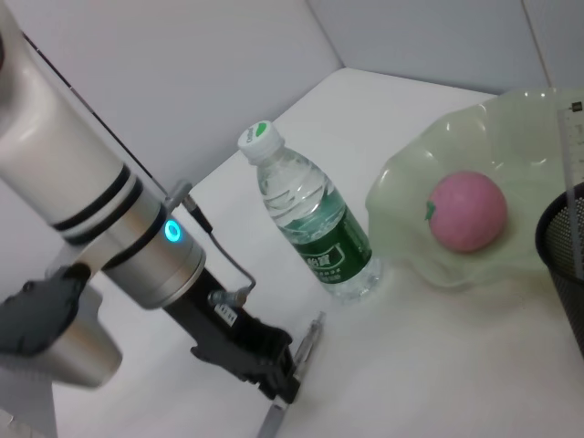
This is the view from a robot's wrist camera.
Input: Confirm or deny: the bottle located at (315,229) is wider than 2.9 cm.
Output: yes
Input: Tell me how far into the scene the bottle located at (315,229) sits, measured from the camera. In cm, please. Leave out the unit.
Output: 44.8
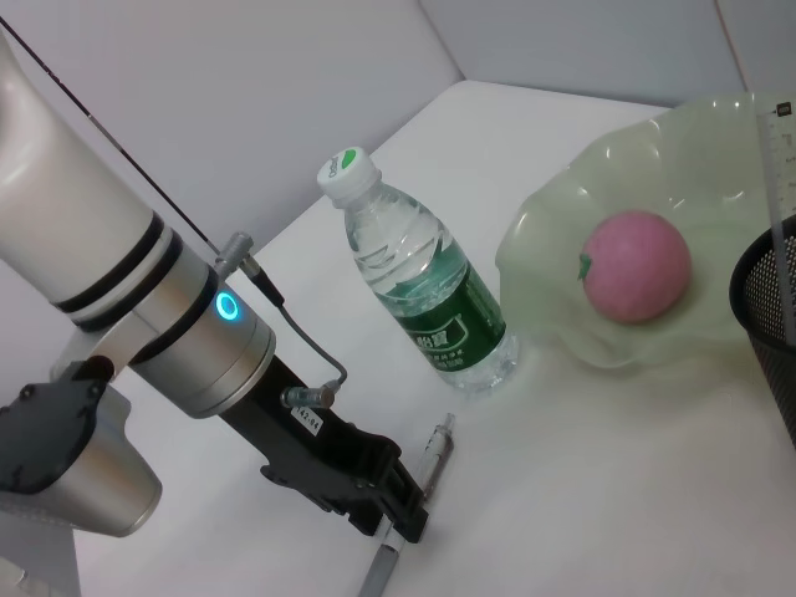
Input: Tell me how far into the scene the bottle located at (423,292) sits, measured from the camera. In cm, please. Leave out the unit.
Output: 44.2
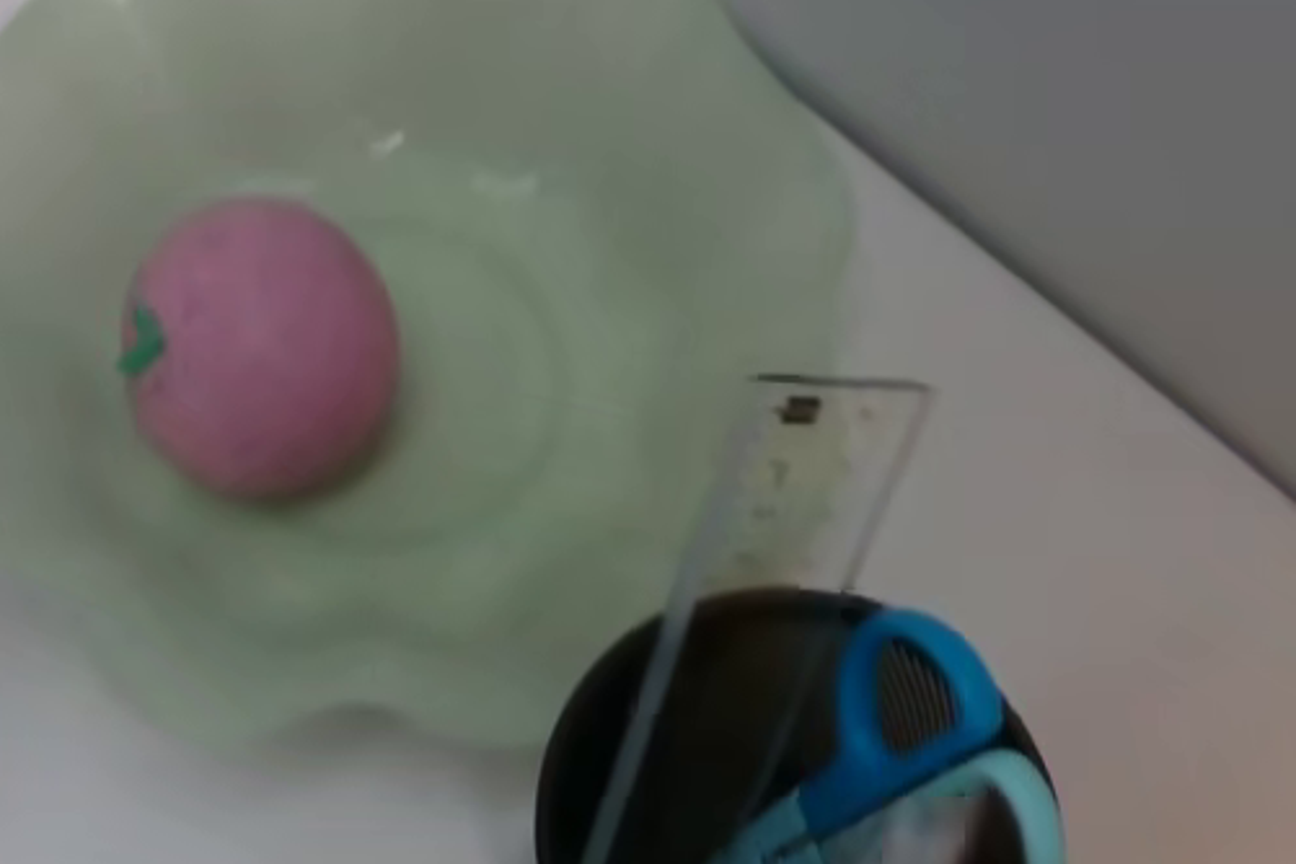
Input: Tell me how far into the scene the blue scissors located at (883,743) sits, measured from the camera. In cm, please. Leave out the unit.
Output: 26.3
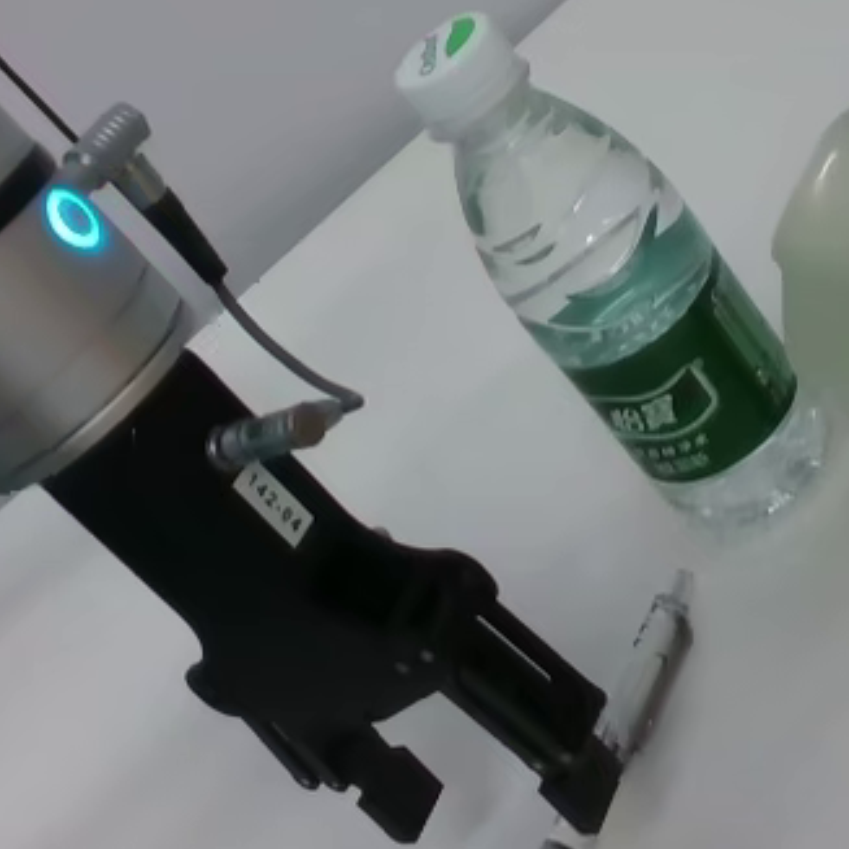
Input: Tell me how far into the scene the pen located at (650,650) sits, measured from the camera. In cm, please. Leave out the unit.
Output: 46.5
